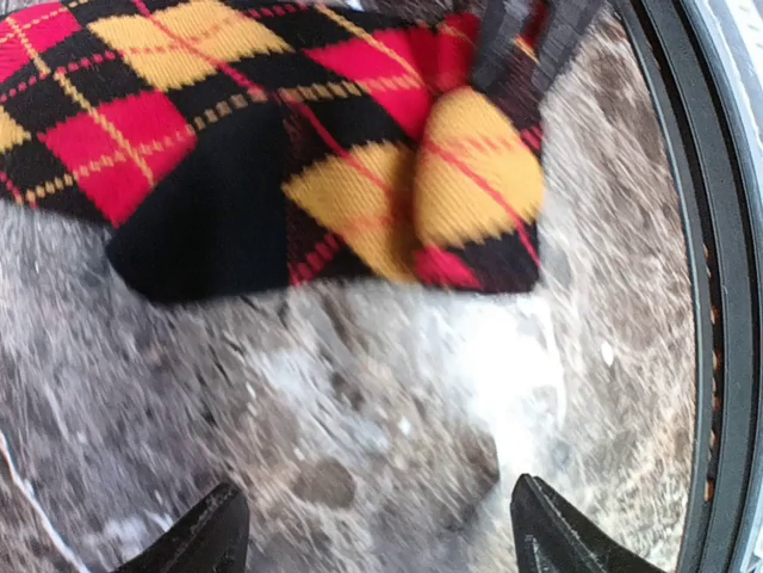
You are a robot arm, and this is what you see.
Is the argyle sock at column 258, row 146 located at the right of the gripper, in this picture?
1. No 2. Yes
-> 1. No
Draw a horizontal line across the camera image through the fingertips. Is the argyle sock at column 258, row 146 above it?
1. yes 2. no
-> 1. yes
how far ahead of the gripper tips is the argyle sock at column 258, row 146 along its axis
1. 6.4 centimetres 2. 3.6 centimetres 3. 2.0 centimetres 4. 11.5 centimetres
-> 2. 3.6 centimetres
